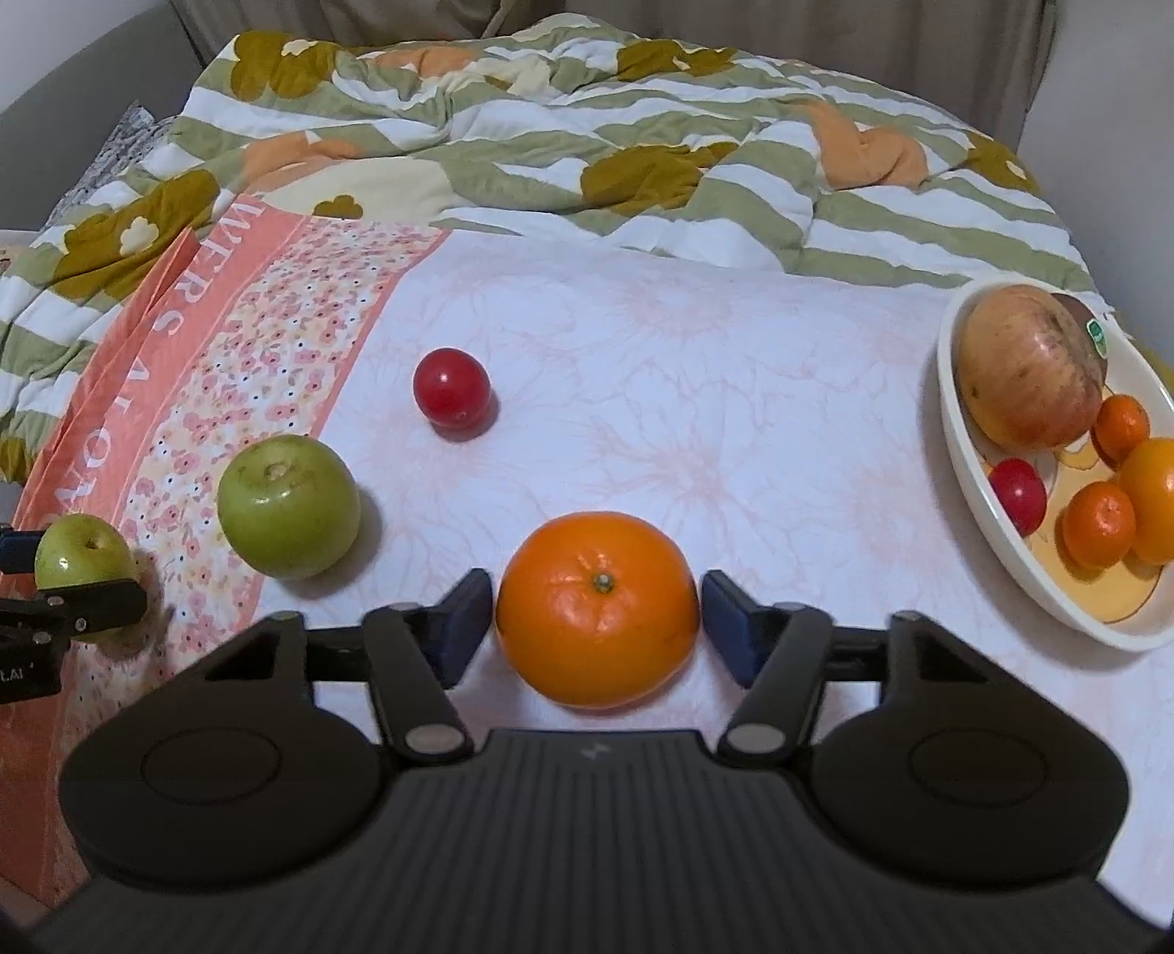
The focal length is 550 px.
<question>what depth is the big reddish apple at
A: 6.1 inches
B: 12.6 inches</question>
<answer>A</answer>
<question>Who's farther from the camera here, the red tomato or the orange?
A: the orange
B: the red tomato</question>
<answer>B</answer>
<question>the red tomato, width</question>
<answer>1.2 inches</answer>
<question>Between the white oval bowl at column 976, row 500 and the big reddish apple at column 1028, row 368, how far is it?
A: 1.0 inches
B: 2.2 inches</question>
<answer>B</answer>
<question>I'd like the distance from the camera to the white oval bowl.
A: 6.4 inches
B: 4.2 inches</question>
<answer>A</answer>
